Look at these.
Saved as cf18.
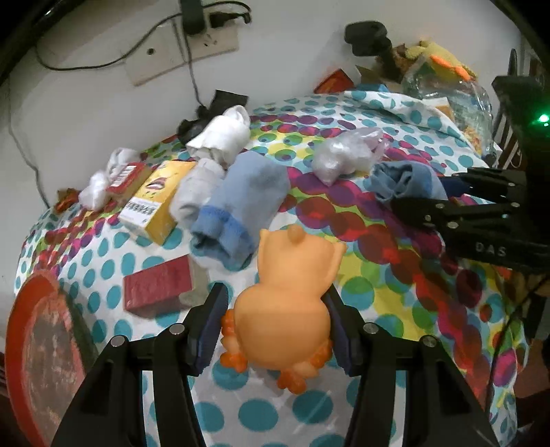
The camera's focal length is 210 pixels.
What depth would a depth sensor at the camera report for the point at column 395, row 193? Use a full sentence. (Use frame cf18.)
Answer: Along the camera's viewing axis, the point at column 395, row 193 is 14.7 cm out.
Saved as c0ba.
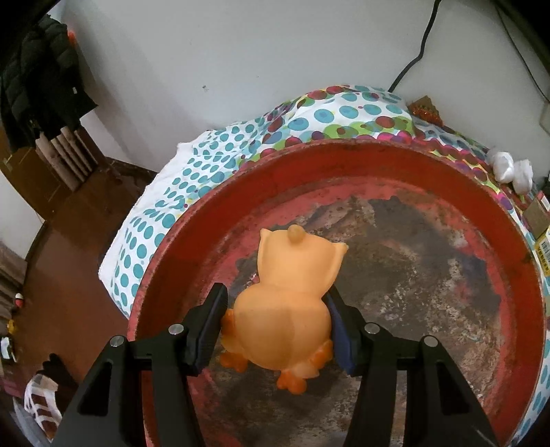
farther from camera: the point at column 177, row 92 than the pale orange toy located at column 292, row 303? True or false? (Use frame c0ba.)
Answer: true
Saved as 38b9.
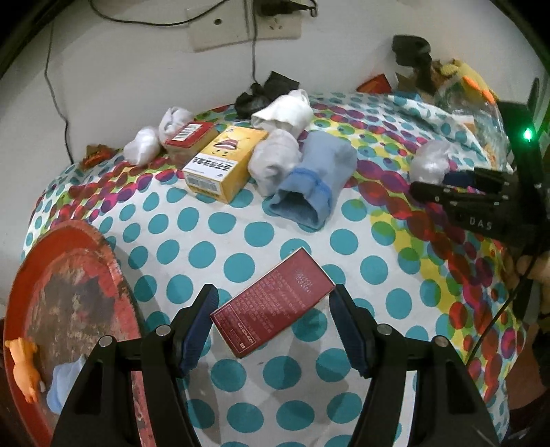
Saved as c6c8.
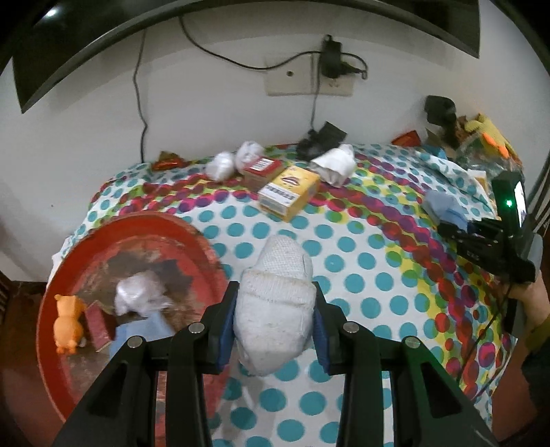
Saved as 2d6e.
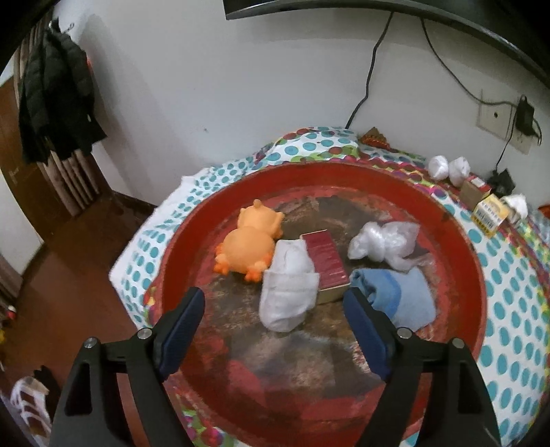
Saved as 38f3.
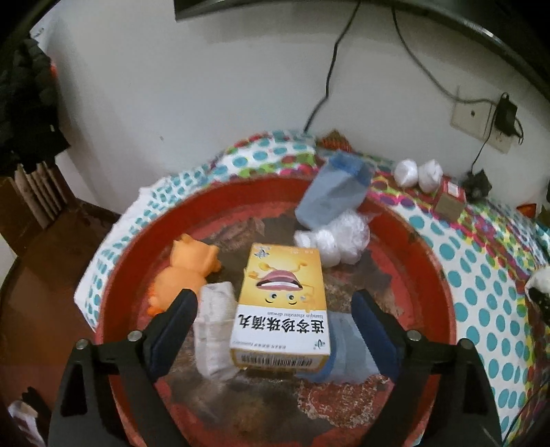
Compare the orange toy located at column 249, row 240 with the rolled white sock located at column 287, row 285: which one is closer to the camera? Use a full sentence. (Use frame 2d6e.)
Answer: Of the orange toy located at column 249, row 240 and the rolled white sock located at column 287, row 285, the lower depth value goes to the rolled white sock.
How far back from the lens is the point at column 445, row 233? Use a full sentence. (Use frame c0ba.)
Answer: The camera sees the point at column 445, row 233 at a depth of 14.4 cm.
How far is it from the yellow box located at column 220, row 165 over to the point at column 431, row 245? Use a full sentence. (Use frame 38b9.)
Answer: Measured point to point, the yellow box located at column 220, row 165 and the point at column 431, row 245 are 21.2 cm apart.
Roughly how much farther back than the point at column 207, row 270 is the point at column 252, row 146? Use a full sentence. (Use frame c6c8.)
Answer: The depth offset of the point at column 252, row 146 relative to the point at column 207, row 270 is 9.9 cm.
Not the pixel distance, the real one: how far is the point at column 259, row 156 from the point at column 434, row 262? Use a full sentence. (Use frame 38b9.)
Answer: The distance from the point at column 259, row 156 to the point at column 434, row 262 is 18.4 cm.
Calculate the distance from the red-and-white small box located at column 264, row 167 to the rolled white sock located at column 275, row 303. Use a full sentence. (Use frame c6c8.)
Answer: The Euclidean distance from the red-and-white small box located at column 264, row 167 to the rolled white sock located at column 275, row 303 measures 24.2 cm.
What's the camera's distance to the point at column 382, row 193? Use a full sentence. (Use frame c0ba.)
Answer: The scene depth at the point at column 382, row 193 is 17.5 cm.
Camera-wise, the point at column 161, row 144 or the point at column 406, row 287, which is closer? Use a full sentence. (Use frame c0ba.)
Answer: Of the point at column 161, row 144 and the point at column 406, row 287, the one in front from the camera's view is the point at column 406, row 287.
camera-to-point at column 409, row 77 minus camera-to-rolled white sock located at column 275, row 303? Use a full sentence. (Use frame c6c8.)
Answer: The camera's distance to the point at column 409, row 77 is greater than its distance to the rolled white sock located at column 275, row 303 by 20.7 cm.
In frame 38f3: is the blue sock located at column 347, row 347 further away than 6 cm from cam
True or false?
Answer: true
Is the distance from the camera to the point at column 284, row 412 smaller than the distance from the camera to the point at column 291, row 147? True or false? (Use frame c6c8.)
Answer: true
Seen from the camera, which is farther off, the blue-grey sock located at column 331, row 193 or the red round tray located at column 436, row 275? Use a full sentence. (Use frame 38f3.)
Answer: Given the blue-grey sock located at column 331, row 193 and the red round tray located at column 436, row 275, the farther one from the lens is the blue-grey sock.
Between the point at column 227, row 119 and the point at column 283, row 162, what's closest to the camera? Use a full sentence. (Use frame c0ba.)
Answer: Of the point at column 227, row 119 and the point at column 283, row 162, the shallower in depth is the point at column 283, row 162.
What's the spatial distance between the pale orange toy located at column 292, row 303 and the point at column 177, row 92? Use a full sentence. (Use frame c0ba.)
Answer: The estimated distance from the point at column 177, row 92 to the pale orange toy located at column 292, row 303 is 68.9 cm.
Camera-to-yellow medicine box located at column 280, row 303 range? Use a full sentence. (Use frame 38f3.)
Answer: The yellow medicine box located at column 280, row 303 is at a depth of 11.5 cm.
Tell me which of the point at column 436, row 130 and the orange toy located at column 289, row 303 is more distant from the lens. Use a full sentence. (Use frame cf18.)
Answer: Between the point at column 436, row 130 and the orange toy located at column 289, row 303, the one lying at greater depth is the point at column 436, row 130.
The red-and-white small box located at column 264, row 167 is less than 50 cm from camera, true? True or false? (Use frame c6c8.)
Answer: true
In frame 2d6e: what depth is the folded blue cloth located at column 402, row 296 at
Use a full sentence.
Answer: The range from the camera to the folded blue cloth located at column 402, row 296 is 13.0 cm.
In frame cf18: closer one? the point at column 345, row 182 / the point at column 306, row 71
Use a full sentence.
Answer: Of the two, the point at column 345, row 182 and the point at column 306, row 71, the one nearest the camera is the point at column 345, row 182.
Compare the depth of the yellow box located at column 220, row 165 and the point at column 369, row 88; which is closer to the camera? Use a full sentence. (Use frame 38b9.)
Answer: Comparing the yellow box located at column 220, row 165 and the point at column 369, row 88, the smaller distance from the camera belongs to the yellow box located at column 220, row 165.
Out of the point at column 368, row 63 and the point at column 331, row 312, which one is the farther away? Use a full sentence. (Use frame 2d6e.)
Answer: Comparing the point at column 368, row 63 with the point at column 331, row 312, the object at greater depth is the point at column 368, row 63.
